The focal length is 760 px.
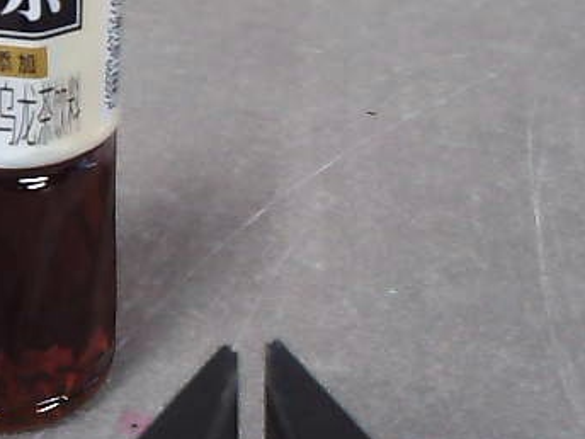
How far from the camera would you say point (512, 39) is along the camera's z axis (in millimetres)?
584

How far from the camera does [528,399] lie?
289 millimetres

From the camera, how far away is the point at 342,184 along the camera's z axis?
384 mm

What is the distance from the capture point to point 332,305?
312 millimetres

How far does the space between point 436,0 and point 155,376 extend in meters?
0.47

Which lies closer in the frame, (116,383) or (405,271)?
(116,383)

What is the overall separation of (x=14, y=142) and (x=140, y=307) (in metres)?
0.12

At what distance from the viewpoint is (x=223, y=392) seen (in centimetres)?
10.4

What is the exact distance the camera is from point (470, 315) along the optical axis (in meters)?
0.32

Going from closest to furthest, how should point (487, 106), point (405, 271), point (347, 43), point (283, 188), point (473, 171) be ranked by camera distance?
point (405, 271) → point (283, 188) → point (473, 171) → point (487, 106) → point (347, 43)

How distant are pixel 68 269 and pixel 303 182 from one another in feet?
0.60

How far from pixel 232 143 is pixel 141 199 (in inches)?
2.77

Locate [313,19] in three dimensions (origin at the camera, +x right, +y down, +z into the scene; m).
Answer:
(0.016, -0.147, 0.557)

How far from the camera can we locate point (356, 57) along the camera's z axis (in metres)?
0.51

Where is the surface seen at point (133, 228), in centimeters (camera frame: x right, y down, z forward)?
(-6.9, 0.4, 32.9)

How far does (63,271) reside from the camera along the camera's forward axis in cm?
21.1

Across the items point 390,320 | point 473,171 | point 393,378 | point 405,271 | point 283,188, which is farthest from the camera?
point 473,171

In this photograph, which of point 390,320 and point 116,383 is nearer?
point 116,383

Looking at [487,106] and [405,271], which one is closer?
[405,271]

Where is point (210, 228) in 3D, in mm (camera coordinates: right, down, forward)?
(-37, 4, 338)

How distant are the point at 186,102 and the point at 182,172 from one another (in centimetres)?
7.1

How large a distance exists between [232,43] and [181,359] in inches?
11.01

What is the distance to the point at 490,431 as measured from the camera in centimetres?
27.3
